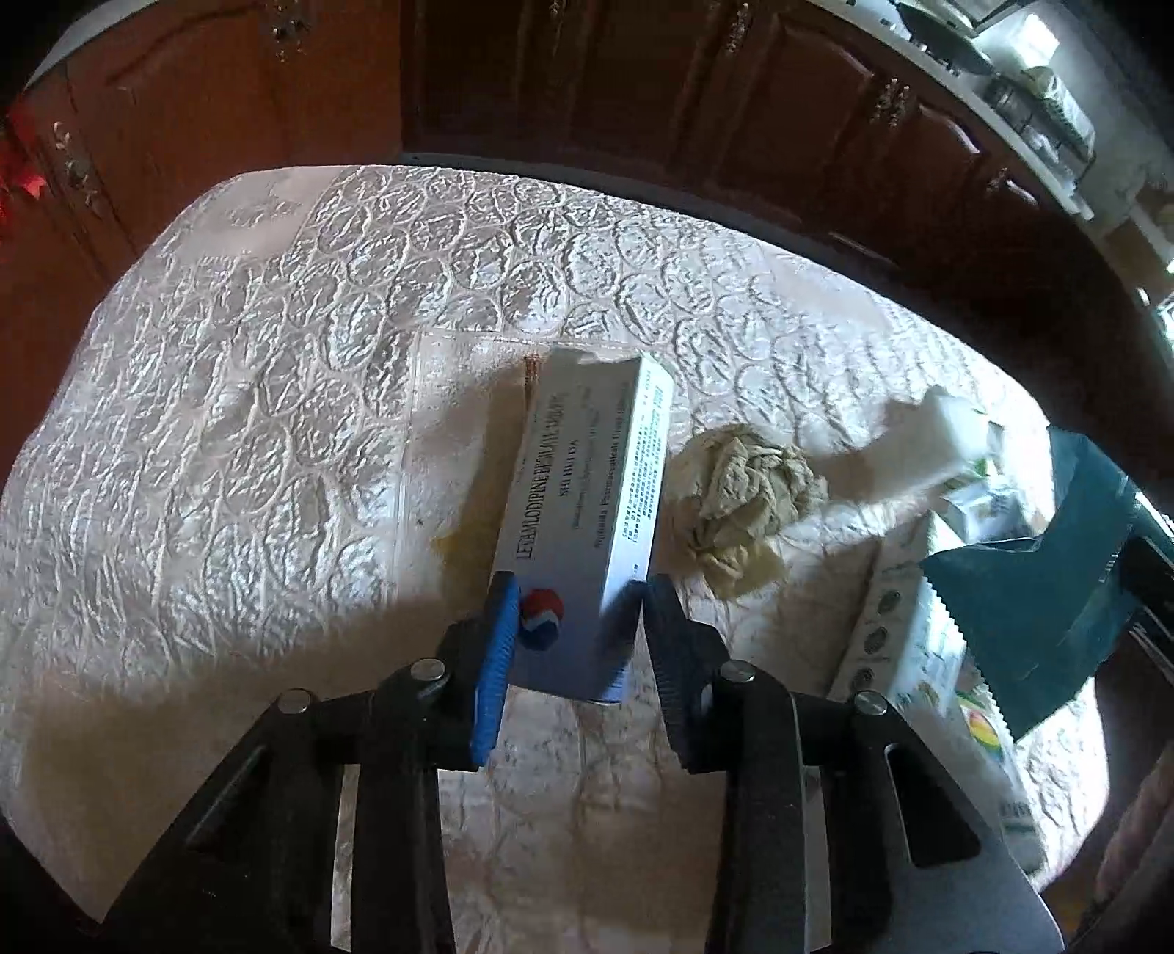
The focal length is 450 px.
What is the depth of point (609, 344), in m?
0.19
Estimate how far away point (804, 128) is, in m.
0.78
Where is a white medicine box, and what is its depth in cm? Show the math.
Pixel: (588, 507)
Endpoints: (505, 509), (652, 538)
Size in pixels = sqrt((652 - 505)^2 + (538 - 509)^2) = 150 px
True size ≈ 4.5 cm
Depth = focal length * true size / size in pixels = 450 * 4.5 / 150 = 13.5 cm
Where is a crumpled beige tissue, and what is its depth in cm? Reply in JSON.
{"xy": [742, 500], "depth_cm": 13.8}
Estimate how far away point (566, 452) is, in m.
0.14
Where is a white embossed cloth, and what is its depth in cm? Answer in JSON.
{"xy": [221, 441], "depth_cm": 14.3}
